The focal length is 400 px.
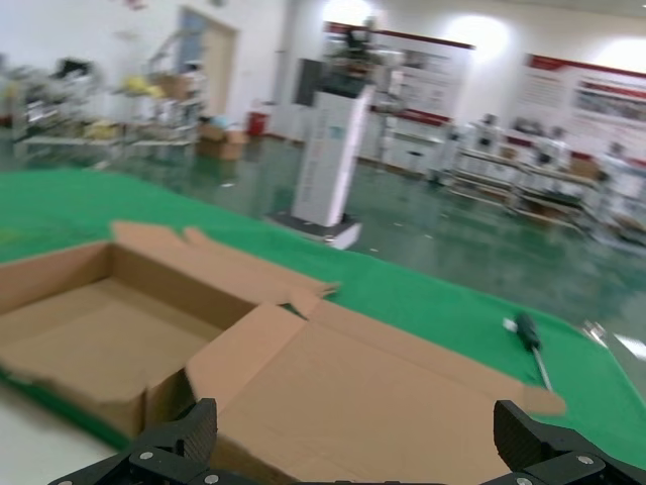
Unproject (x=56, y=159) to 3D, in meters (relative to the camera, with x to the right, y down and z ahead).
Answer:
(-2.573, -0.820, 3.741)

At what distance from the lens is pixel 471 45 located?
5.68m

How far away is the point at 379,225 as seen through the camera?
150.72 inches

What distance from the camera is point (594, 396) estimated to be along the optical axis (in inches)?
20.37

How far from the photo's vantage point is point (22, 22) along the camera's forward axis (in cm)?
397.4

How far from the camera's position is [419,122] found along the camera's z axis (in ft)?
19.61

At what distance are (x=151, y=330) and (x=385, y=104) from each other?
2531mm

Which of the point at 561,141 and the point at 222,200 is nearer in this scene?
the point at 222,200

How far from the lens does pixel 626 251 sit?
16.449 ft

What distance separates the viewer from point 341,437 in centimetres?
30.5

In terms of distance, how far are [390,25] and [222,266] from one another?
21.320 feet

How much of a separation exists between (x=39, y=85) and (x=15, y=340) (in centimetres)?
455.0

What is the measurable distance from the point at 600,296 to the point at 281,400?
12.487ft

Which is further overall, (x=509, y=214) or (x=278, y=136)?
(x=278, y=136)

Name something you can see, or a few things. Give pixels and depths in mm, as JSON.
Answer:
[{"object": "lid panel", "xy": [384, 394], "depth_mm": 359}, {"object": "empty box", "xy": [92, 333], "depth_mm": 418}, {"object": "screwdriver", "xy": [530, 340], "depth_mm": 593}]

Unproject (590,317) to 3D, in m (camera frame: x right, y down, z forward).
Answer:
(1.940, 0.531, 2.856)

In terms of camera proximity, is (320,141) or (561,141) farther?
(561,141)

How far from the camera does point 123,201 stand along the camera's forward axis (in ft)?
2.70
